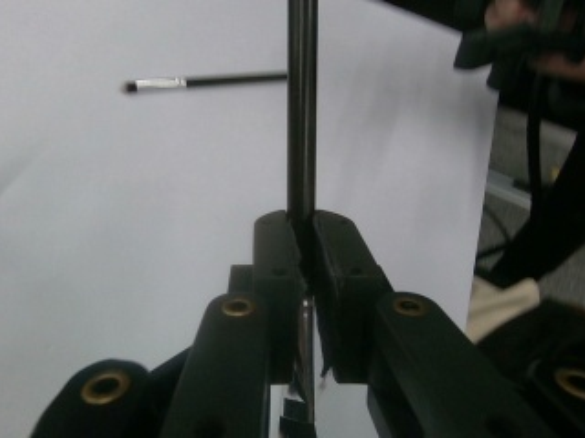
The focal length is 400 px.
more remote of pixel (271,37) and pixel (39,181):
pixel (271,37)
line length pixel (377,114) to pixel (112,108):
8.9 inches
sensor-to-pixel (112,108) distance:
11.7 inches
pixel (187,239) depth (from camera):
10.0 inches
